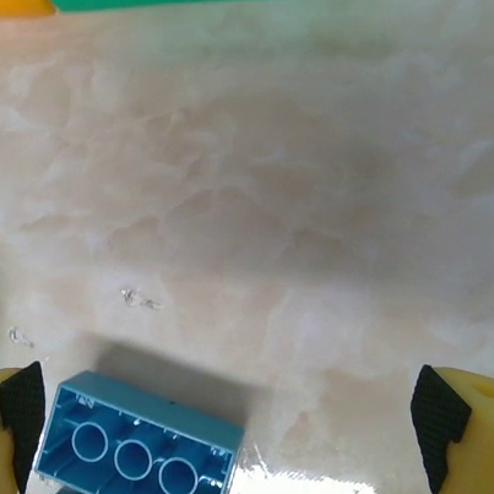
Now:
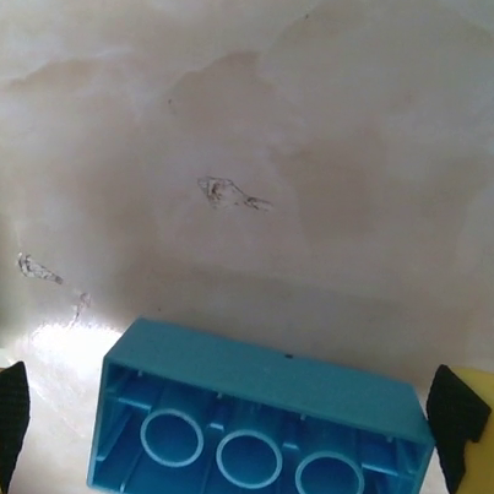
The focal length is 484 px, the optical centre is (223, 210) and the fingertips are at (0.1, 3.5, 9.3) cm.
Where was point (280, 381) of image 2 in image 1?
[161, 411]
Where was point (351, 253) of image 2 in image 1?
[203, 338]
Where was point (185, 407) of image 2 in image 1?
[100, 421]
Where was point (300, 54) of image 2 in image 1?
[180, 222]
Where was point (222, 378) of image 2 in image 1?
[125, 404]
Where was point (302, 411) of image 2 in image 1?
[169, 428]
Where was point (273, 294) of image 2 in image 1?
[160, 362]
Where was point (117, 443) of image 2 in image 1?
[60, 445]
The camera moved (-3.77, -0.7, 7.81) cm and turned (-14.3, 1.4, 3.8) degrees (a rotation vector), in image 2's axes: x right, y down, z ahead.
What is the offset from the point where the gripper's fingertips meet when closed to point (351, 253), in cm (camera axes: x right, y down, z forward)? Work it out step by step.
Match in image 1: (203, 338)
Lens distortion: small
With the camera's turn undone = (203, 338) rotated by (14.3, -1.4, -3.8) degrees = (196, 216)
Parallax in x = 196 − 351 = -155 px
Pixels from centre = 196 − 223 = -27 px
Depth = (focal length × move right − pixels from centre × move ahead) ÷ parallax = (484 × (-3.77) − (-27) × 7.81) ÷ (-155) = (-1824.68 − (-210.87)) ÷ (-155) = -1613.81 ÷ (-155) = 10.4 cm
Right of the camera = (x − centre x) × depth ÷ focal length = (351 − 223) × 10.4 ÷ 484 = 2.8 cm
Down from the camera = (y − centre y) × depth ÷ focal length = (253 − 210) × 10.4 ÷ 484 = 0.9 cm
From the fingertips = (right, down, depth) − fingertips = (2.8, 0.9, 10.4) − (0.1, 3.5, 9.3) = (2.7, -2.6, 1.1) cm
Is that point where the fingertips would close? no
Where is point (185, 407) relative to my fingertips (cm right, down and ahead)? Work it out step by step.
Match in image 1: (100, 421)
Lens distortion: small
With the camera's turn undone = (100, 421) rotated by (14.3, -1.4, -3.8) degrees = (106, 297)
Parallax in y = 297 − 407 = -110 px
Pixels from centre = 297 − 210 = 87 px
Depth = (focal length × move down − pixels from centre × move ahead) ÷ parallax = (484 × (-0.7) − 87 × 7.81) ÷ (-110) = (-338.8 − 679.47) ÷ (-110) = -1018.27 ÷ (-110) = 9.3 cm
Right of the camera = (x − centre x) × depth ÷ focal length = (185 − 223) × 9.3 ÷ 484 = -0.7 cm
Down from the camera = (y − centre y) × depth ÷ focal length = (407 − 210) × 9.3 ÷ 484 = 3.8 cm
From the fingertips = (right, down, depth) − fingertips = (-0.7, 3.8, 9.3) − (0.1, 3.5, 9.3) = (-0.8, 0.3, 0.0) cm
Is that point where the fingertips would close? yes
